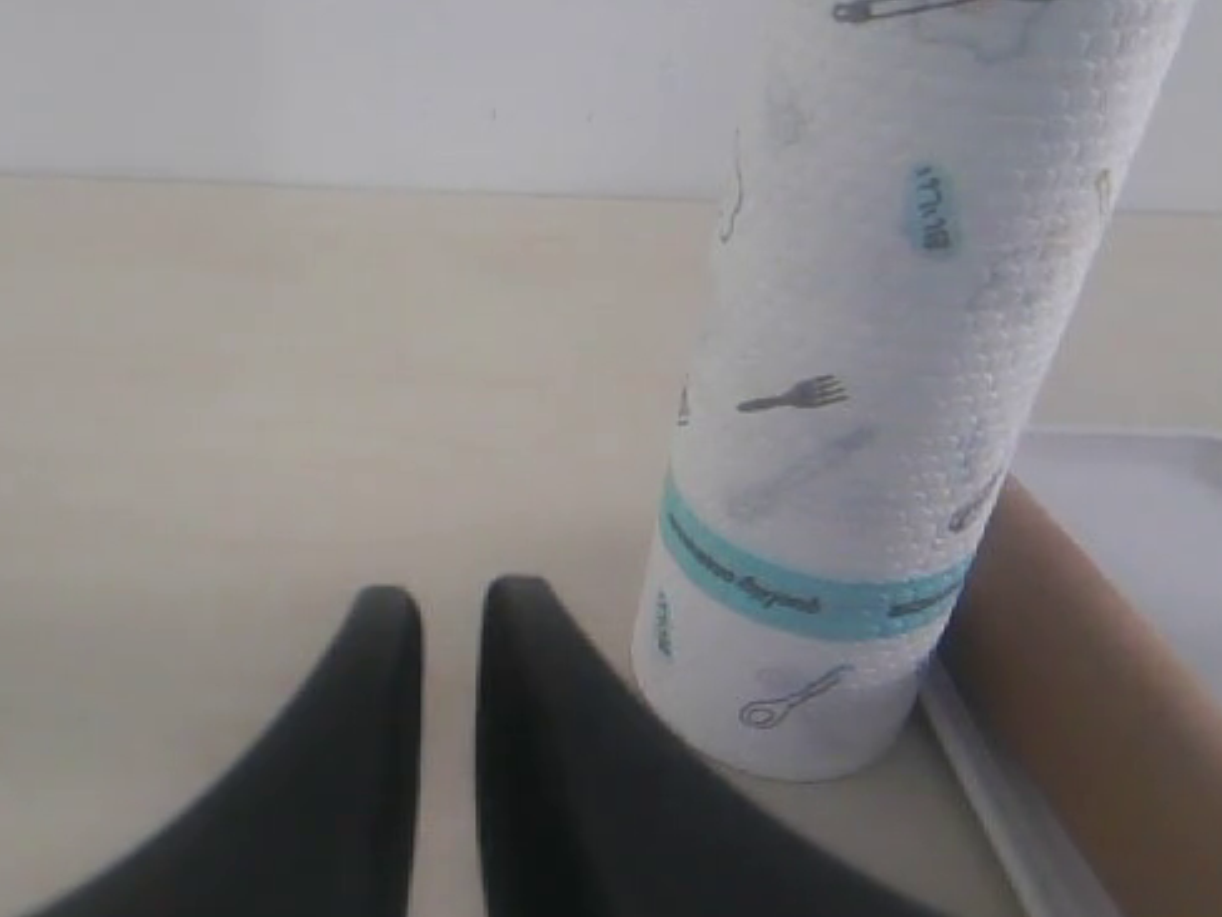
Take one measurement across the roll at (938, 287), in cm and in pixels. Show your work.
Real span ~ 7.8 cm
Endpoints: (725, 202), (1059, 336)
Span in the image = sqrt((1059 - 725)**2 + (336 - 202)**2) = 360 px
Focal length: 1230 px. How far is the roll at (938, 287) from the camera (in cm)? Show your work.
Distance from the camera = focal length * real span / span in the image = 1230 * 7.8 / 360 = 26.6 cm
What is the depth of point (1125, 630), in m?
0.320
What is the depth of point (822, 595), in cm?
30.5
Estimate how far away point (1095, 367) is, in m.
0.557
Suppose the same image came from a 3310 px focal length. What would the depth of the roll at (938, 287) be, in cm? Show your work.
Distance from the camera = focal length * real span / span in the image = 3310 * 7.8 / 360 = 71.7 cm
